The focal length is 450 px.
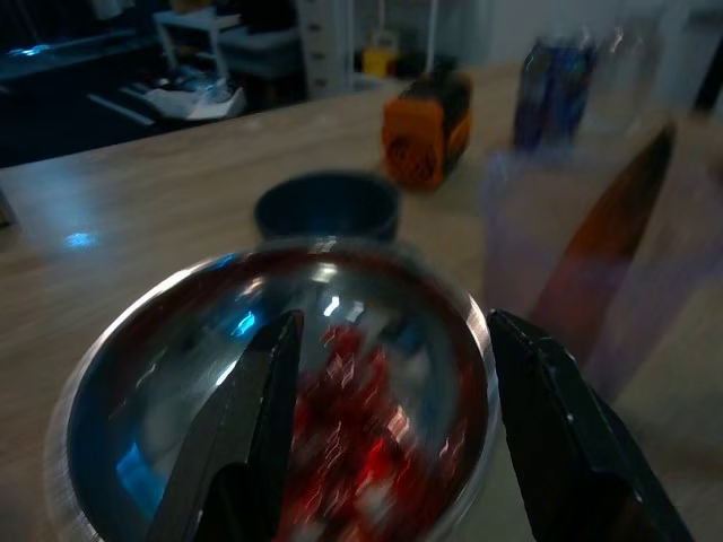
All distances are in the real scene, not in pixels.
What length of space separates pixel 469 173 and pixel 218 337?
0.292 m

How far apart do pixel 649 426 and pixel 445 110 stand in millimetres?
256

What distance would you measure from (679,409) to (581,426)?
0.194 meters

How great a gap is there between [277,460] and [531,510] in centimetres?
4.7

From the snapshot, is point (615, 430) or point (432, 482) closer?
point (615, 430)

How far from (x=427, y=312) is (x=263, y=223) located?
12.2 cm

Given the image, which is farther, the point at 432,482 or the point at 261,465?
the point at 432,482

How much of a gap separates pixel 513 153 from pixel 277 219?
0.881 ft

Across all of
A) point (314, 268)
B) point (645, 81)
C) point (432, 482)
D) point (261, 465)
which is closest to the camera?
point (261, 465)

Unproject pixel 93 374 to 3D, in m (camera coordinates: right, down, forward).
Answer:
(-0.107, 0.040, 0.176)

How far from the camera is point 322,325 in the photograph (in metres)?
0.217

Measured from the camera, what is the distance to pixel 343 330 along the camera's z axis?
21.5 centimetres

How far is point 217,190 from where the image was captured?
0.427m

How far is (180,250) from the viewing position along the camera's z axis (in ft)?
1.158

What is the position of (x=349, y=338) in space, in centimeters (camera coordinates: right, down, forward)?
(-0.6, 3.1, 21.3)

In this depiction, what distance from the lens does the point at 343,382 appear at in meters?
0.203

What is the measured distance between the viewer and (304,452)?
0.601ft

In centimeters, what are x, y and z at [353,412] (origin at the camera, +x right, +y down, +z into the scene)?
(-0.4, 6.0, 19.2)

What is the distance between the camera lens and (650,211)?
7.57 inches

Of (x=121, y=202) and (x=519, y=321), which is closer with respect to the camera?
(x=519, y=321)

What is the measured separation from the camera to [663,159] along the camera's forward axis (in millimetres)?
195

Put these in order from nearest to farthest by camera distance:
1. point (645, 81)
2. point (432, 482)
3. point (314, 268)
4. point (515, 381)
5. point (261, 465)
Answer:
point (261, 465) < point (515, 381) < point (432, 482) < point (314, 268) < point (645, 81)

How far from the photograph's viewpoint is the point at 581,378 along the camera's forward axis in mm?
77
